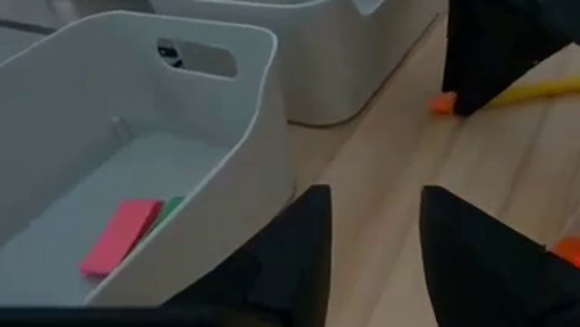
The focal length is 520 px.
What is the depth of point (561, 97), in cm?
29.5
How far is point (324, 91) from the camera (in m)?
0.284
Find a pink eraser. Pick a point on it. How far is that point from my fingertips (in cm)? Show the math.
Where the fingertips would meet: pixel (385, 215), depth ≈ 11.0 cm
Pink eraser: pixel (121, 230), depth ≈ 24.4 cm
Forward = object depth − fingertip depth = 24.4 − 11.0 = 13.4 cm
Right of the fingertips ≈ -11.4 cm
Down from the fingertips ≈ 3.1 cm
Total distance = √(forward² + right² + down²) = √(13.4² + (-11.4)² + 3.1²) = 17.9 cm
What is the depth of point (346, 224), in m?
0.242
